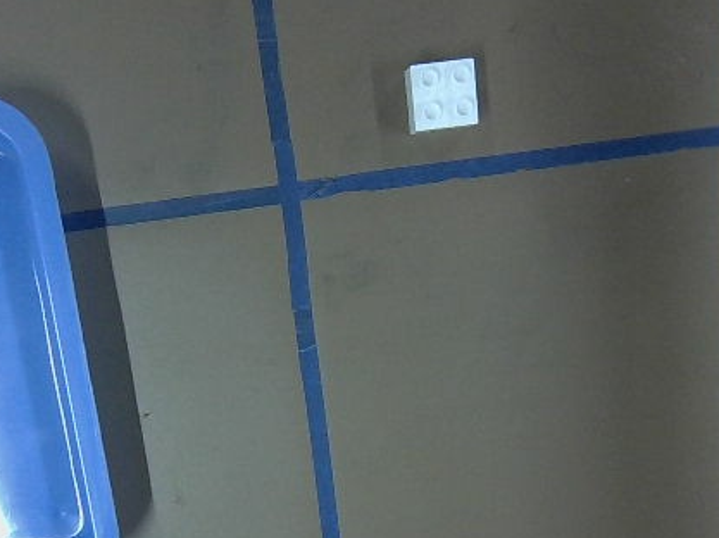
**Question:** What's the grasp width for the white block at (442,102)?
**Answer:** 35 mm.

